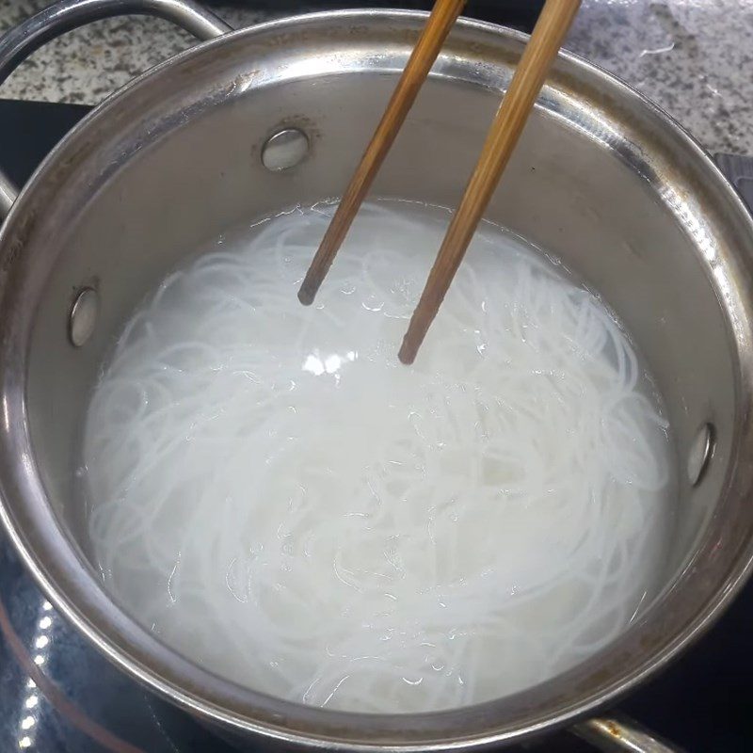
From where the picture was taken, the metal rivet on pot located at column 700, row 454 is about 35.8 centimeters away.
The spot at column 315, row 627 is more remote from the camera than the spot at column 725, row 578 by 5.0 centimeters.
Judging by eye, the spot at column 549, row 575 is 35.9 centimeters from the camera.
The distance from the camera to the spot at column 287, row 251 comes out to 41.6 centimeters.
